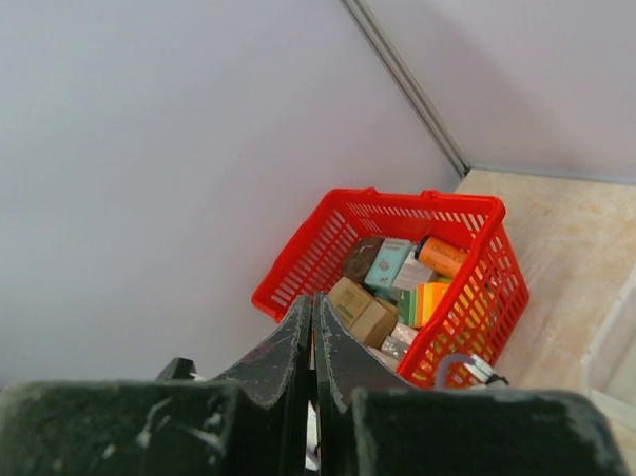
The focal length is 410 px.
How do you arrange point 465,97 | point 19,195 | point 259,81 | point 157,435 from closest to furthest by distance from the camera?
point 157,435 < point 19,195 < point 259,81 < point 465,97

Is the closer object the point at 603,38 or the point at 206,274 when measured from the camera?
the point at 603,38

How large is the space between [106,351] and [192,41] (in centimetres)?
60.0

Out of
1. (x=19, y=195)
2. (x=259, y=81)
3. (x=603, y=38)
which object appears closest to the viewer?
(x=603, y=38)

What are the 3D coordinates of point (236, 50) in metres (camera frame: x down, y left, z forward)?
(-0.353, 0.152, 0.778)

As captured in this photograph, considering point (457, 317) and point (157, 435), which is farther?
point (457, 317)

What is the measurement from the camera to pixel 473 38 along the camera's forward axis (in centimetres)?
73.7

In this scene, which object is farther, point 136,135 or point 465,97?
point 465,97

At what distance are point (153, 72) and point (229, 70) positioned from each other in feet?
0.44

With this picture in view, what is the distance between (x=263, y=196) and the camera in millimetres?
869

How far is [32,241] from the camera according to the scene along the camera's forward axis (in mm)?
699

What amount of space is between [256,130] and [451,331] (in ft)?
1.74

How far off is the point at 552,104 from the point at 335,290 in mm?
526

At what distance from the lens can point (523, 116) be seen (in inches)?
31.63

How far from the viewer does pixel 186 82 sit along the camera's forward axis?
29.60 inches

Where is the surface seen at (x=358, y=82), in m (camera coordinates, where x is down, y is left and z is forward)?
(-0.341, -0.088, 0.908)

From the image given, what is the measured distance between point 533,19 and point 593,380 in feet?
1.76

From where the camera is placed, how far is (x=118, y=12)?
0.68 m

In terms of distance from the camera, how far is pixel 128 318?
0.80 meters

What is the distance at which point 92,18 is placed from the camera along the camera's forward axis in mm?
668

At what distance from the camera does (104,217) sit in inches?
29.17

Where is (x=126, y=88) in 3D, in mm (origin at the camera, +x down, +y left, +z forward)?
(-256, 329, 712)

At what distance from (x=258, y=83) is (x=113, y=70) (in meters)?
0.26
